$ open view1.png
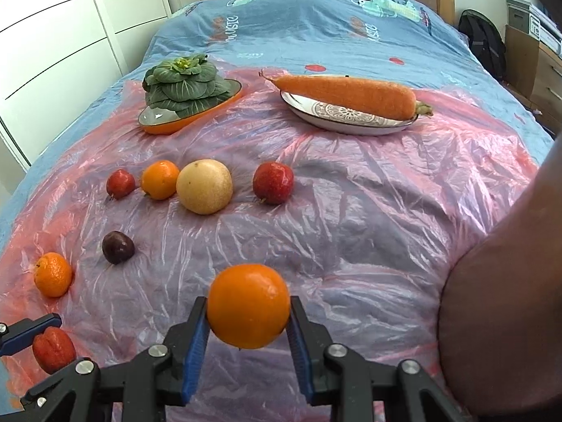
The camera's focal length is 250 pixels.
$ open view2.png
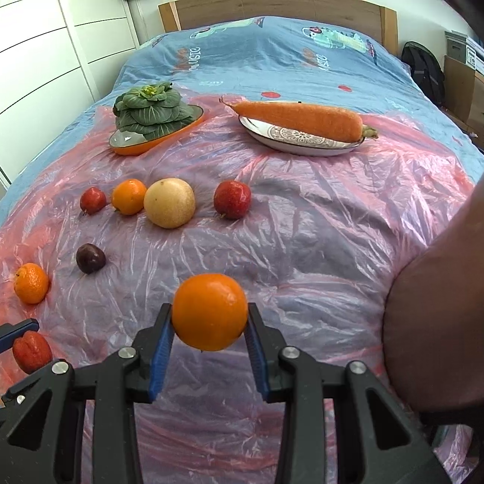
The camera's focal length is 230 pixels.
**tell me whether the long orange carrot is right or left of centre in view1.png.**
Right.

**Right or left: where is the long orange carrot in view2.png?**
Right.

